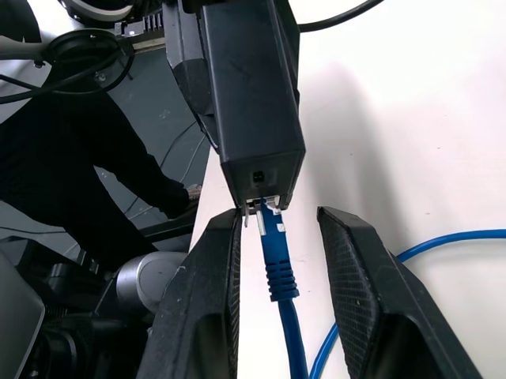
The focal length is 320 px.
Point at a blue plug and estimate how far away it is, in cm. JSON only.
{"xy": [269, 216], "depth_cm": 10.7}
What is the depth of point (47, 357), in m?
0.273
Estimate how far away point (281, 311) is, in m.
0.101
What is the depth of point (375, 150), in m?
0.246
